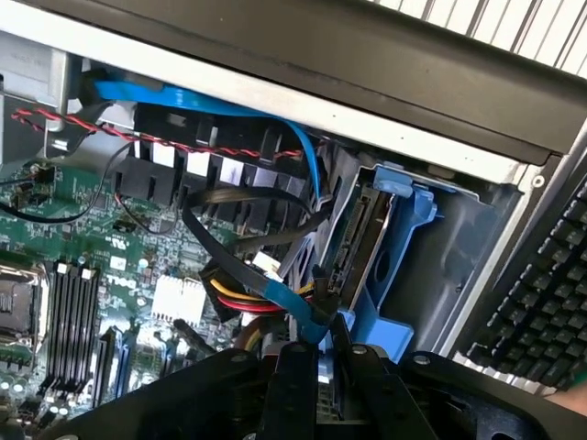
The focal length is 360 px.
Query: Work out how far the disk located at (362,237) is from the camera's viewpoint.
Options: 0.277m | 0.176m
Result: 0.176m
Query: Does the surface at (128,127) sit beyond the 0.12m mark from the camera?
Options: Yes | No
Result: Yes
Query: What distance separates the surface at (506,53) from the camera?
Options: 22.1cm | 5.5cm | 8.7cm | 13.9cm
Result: 13.9cm
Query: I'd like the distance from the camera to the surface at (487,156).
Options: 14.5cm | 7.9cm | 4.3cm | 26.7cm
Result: 14.5cm
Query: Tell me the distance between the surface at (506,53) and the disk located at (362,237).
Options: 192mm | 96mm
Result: 96mm
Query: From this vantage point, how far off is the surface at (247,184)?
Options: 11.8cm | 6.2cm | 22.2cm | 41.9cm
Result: 22.2cm
